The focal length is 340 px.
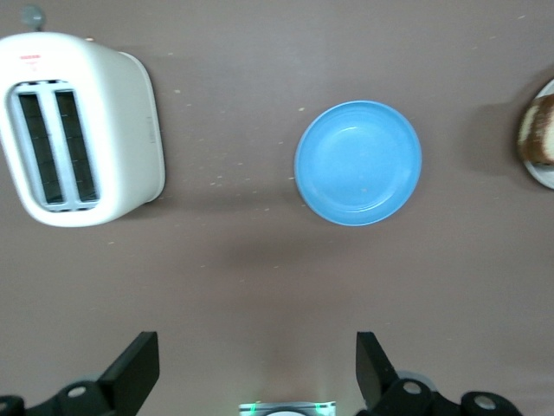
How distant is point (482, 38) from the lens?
0.505 meters

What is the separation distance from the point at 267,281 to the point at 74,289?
1.168 feet

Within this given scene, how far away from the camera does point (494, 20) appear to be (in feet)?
1.636

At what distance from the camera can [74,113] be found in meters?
0.394

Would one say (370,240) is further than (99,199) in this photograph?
Yes

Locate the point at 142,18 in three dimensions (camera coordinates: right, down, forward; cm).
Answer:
(-20.5, -28.8, 49.7)

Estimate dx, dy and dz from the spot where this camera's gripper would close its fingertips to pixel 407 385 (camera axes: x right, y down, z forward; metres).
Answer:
(0.051, -0.007, -0.059)

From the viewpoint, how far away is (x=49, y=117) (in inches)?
14.92

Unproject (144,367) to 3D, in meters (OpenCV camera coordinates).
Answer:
(-0.055, 0.063, 0.136)

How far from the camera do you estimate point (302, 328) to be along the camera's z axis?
63.7 cm

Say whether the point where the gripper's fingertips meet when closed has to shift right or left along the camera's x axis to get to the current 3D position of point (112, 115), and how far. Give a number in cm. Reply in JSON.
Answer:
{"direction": "left", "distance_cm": 18.6}

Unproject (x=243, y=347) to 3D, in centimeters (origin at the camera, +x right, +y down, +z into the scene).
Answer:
(-7.0, 26.4, 64.8)

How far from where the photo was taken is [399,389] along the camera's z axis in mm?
103

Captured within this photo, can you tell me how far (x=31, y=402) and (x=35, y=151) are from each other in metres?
0.589

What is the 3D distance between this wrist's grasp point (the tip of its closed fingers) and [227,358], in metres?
0.548

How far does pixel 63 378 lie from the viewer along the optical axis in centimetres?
66.8

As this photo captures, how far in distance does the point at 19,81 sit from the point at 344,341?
633 mm

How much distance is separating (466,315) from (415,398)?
2.074 ft

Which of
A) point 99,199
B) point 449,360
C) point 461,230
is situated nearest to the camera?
point 99,199

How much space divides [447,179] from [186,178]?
43.9 centimetres

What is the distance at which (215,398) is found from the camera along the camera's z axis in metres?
0.680

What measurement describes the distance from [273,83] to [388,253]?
349mm

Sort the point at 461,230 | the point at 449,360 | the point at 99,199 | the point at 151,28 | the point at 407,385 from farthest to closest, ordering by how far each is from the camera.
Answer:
the point at 449,360 → the point at 461,230 → the point at 151,28 → the point at 99,199 → the point at 407,385

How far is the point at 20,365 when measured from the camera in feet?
2.161

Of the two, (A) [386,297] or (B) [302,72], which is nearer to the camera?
(B) [302,72]

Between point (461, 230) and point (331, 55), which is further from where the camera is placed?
point (461, 230)

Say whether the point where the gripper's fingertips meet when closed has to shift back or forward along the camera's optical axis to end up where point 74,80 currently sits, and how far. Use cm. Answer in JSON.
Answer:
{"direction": "forward", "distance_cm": 20.2}
